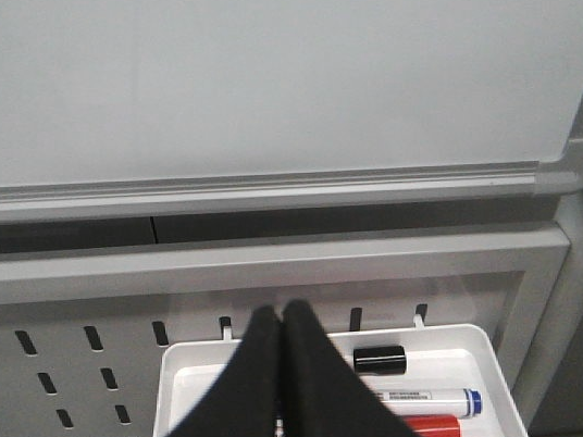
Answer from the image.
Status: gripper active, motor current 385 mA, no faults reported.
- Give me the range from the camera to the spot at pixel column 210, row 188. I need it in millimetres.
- ~249 millimeters
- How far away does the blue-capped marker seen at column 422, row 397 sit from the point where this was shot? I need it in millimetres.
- ~315 millimeters
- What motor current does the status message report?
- The reported motor current is 385 mA.
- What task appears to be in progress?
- Handling markers at a tray
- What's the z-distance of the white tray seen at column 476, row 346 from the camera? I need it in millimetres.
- ~332 millimeters
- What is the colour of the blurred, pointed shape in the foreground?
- The blurred, pointed shape is black.
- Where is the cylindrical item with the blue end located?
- It is lying in the tray near the bottom of the photo.
